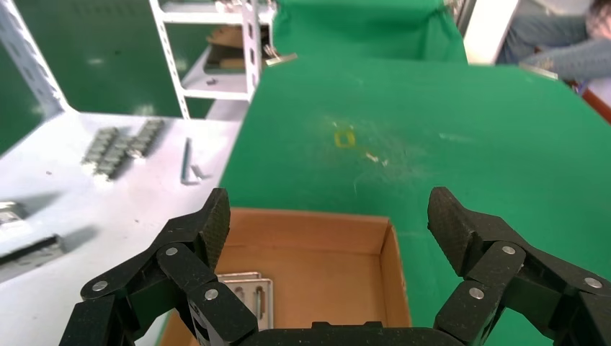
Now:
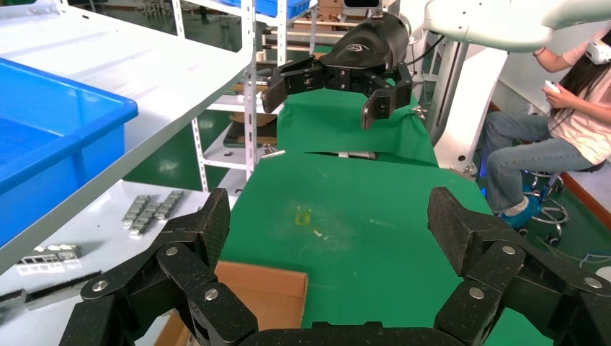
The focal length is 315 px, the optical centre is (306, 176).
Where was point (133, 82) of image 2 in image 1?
out of view
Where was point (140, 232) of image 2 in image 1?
[110, 177]
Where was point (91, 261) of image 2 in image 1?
[44, 222]
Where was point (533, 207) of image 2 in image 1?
hidden
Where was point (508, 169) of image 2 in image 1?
hidden
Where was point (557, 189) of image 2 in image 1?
hidden
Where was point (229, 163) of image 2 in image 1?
[215, 93]
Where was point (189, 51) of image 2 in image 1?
out of view
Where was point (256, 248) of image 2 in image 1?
[286, 185]
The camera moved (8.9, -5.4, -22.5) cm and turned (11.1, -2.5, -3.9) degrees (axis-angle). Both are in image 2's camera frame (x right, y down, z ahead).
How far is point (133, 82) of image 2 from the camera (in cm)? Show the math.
In image 1: out of view, so can't triangulate
Depth by eye ≈ 52.7 cm
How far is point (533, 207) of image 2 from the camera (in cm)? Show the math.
In image 1: hidden, so can't triangulate
Depth by eye ≈ 193.6 cm
